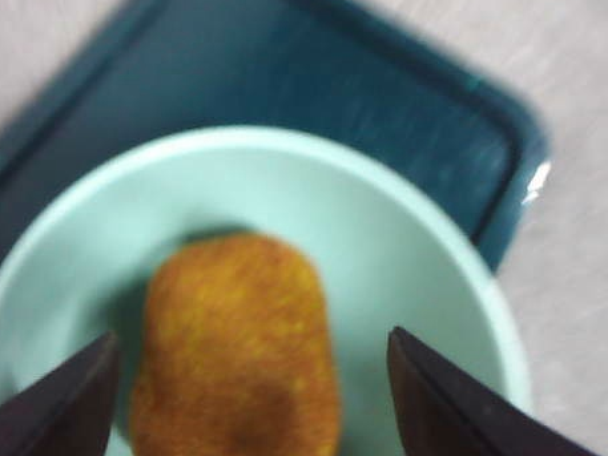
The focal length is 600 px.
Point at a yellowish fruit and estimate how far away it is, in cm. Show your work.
Position in the image: (236, 388)
Edge pixels: (136, 374), (335, 374)
Size in the image = 335 - 136 = 199 px
Real size ~ 5.2 cm
Distance = focal length * real size / size in the image = 600 * 5.2 / 199 = 15.7 cm
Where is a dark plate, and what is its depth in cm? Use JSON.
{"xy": [326, 69], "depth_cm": 23.3}
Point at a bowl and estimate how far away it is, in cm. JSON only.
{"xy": [433, 269], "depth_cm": 15.4}
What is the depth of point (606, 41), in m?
0.26
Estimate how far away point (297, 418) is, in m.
0.14
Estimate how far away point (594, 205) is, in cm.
22.9
